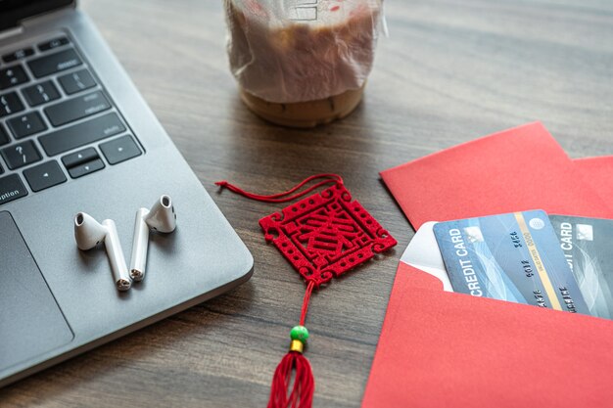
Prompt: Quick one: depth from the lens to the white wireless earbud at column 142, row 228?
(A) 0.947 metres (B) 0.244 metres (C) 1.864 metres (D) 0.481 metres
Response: D

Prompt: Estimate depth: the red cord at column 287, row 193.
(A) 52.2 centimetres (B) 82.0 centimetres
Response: A

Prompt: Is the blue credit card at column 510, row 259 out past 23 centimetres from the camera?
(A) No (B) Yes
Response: B

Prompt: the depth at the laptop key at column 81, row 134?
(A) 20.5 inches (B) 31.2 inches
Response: A

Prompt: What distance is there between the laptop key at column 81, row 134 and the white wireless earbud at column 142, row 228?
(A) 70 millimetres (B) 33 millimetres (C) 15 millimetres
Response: A

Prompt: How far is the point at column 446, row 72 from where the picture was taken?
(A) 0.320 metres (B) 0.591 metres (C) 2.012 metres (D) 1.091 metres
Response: B

